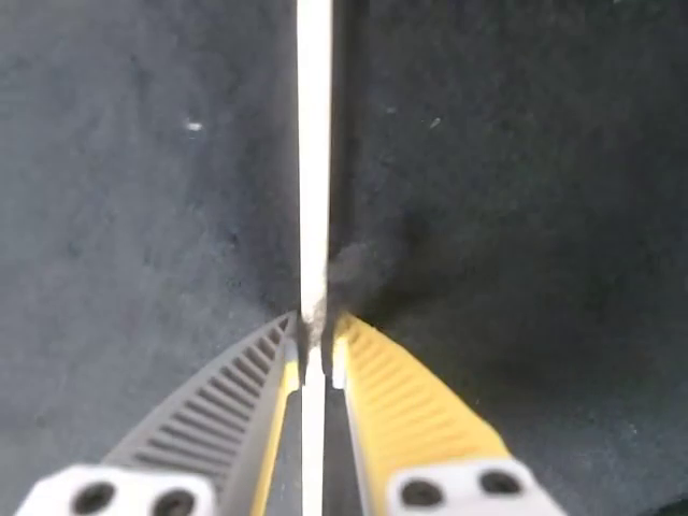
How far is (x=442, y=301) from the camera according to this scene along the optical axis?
132mm

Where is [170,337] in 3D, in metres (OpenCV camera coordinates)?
(-0.049, 0.021, 0.141)

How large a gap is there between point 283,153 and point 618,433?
14.0 centimetres

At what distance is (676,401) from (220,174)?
0.498ft

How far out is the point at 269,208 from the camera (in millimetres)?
119

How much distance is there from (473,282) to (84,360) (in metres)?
0.12

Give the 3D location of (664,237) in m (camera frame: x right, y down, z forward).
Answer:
(0.080, -0.006, 0.121)

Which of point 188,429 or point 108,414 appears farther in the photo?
point 108,414

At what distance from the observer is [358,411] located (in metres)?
0.10

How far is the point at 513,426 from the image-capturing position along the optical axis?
15.7cm

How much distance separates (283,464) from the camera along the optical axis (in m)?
0.17

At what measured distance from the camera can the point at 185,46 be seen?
0.327ft

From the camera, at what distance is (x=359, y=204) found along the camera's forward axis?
0.385 ft

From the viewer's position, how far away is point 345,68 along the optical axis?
101mm

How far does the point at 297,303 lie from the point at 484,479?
0.233 feet

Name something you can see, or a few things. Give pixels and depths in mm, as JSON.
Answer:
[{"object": "chopstick", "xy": [314, 151], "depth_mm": 110}]

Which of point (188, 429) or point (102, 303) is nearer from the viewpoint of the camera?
point (188, 429)
